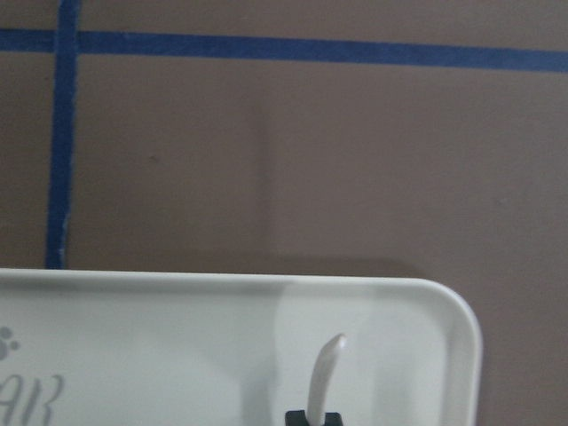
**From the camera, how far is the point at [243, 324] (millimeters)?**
187 millimetres or so.

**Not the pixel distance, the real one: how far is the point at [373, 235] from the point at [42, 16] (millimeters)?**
Close to 177 millimetres.

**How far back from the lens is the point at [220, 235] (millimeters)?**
The point at [220, 235] sits about 187 millimetres away.

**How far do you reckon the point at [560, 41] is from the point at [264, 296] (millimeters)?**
Somewhere around 185 millimetres.

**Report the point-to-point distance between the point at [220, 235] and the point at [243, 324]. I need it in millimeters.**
It's about 41 millimetres.

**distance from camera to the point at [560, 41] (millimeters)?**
It's roughly 196 millimetres from the lens.

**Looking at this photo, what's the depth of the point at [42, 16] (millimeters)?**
Roughly 181 millimetres.

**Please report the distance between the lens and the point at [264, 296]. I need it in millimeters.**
About 187 millimetres from the camera.

